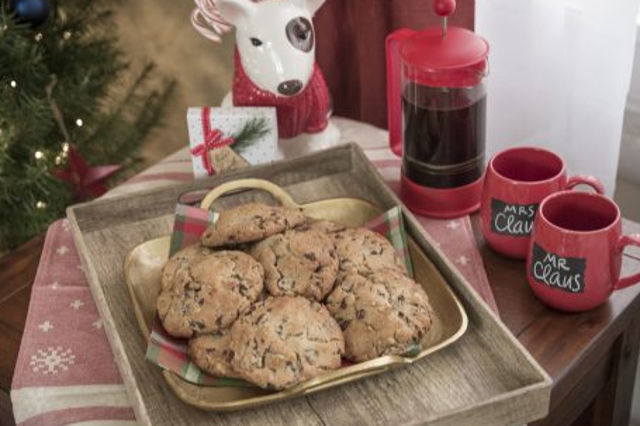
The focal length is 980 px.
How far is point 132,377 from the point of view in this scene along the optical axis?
89 centimetres

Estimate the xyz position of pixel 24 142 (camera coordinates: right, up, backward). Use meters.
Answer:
(-0.50, 0.12, -1.65)

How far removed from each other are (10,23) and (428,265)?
872 mm

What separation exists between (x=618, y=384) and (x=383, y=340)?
39 cm

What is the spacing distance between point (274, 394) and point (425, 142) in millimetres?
405

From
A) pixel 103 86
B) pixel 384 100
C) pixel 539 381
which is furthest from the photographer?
pixel 103 86

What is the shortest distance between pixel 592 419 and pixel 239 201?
504mm

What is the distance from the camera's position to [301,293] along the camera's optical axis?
0.95 meters

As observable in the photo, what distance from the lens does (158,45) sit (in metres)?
2.05

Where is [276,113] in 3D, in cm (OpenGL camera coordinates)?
(-6, 13, -126)

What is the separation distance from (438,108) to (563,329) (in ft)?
0.95

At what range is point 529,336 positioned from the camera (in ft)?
3.26

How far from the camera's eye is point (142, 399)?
887 millimetres

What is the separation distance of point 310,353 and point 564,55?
0.62 meters

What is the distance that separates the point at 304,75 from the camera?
121 cm

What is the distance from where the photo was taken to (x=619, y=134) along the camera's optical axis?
1.24 metres

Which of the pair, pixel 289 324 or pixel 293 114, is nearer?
pixel 289 324

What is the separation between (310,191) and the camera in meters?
1.21

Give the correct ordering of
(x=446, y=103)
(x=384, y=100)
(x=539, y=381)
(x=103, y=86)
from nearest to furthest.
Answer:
1. (x=539, y=381)
2. (x=446, y=103)
3. (x=384, y=100)
4. (x=103, y=86)

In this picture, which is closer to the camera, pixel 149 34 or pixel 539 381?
pixel 539 381

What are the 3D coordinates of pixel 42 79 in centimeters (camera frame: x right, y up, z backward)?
(-47, 23, -166)

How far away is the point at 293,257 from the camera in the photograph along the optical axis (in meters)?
0.96

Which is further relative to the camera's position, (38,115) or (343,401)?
(38,115)
